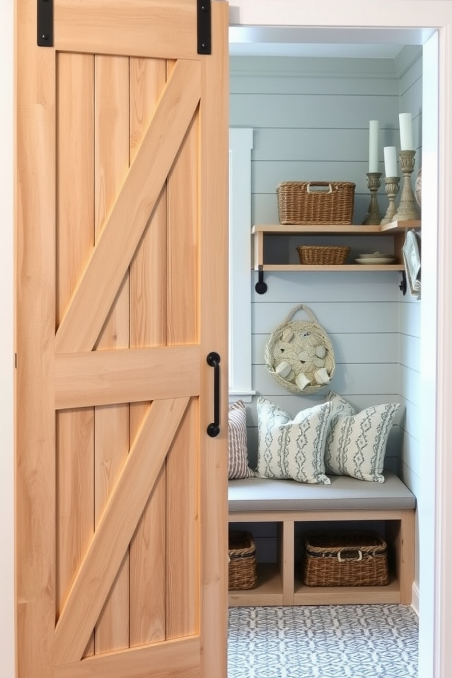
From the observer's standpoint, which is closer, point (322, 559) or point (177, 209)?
point (177, 209)

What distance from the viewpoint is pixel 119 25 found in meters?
2.47

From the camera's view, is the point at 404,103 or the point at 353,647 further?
the point at 404,103

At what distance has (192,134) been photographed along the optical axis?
102 inches

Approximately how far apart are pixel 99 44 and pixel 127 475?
1.22 meters

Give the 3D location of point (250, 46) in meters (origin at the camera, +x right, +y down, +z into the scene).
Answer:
(0.11, -1.34, 4.05)

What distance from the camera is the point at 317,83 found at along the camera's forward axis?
14.0 feet

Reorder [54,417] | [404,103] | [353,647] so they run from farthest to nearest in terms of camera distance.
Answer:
[404,103], [353,647], [54,417]

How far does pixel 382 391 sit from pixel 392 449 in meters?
0.29

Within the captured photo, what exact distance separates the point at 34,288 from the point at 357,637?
6.44 feet

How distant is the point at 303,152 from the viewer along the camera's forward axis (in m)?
4.30

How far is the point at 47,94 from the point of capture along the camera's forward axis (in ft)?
7.94

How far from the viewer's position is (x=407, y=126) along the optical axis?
3783 mm

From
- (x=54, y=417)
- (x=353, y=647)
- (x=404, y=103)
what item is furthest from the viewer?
(x=404, y=103)

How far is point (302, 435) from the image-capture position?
4.00 metres

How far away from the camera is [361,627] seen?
356 cm

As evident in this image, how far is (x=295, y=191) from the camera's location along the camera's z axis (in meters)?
4.04

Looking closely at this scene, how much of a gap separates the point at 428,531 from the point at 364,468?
132 cm

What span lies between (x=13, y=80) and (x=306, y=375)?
2229mm

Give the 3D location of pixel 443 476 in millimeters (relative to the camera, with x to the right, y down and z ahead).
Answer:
(650, 411, 2619)

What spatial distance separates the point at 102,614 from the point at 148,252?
1070 millimetres

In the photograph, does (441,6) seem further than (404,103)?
No

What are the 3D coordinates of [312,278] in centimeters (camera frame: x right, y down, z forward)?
(42, -30, 432)
